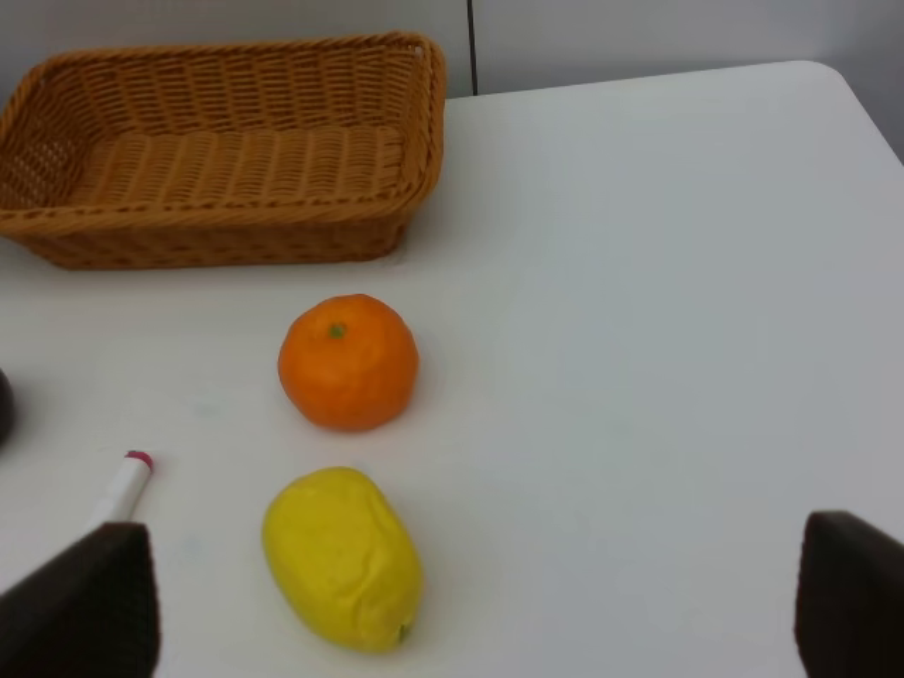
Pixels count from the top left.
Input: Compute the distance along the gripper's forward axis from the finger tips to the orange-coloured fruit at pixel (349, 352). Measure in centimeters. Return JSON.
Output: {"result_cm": 28.6}
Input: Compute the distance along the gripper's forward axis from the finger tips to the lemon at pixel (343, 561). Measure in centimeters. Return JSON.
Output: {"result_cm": 18.7}
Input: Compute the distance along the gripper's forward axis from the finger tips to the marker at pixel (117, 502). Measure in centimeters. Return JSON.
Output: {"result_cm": 26.4}
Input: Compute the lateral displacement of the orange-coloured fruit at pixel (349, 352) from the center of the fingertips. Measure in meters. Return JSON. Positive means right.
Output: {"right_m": -0.052}
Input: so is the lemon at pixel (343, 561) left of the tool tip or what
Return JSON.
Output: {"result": true}
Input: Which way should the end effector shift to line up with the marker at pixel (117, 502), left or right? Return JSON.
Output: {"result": "left"}
